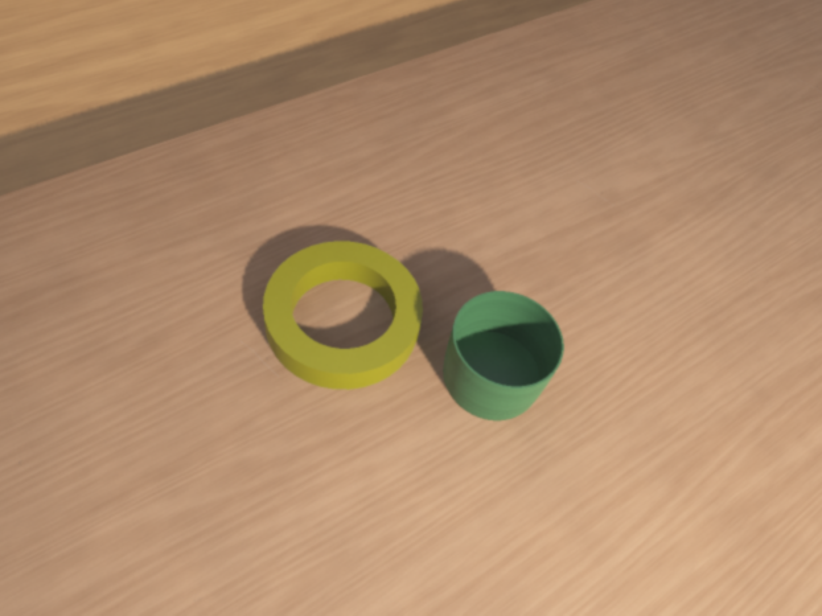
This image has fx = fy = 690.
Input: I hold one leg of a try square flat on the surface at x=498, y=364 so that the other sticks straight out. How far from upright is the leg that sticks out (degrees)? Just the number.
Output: 0
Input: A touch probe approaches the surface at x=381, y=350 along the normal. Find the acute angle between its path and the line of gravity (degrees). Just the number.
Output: 0
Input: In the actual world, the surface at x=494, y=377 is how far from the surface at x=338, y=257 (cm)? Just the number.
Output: 15
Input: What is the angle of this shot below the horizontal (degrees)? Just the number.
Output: 56
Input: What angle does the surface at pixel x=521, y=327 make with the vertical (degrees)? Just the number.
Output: 2
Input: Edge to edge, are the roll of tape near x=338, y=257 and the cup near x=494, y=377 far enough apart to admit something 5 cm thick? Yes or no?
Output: no
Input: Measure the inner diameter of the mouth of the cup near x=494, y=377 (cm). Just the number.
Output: 7
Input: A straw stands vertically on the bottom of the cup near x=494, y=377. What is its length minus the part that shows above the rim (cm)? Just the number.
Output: 5
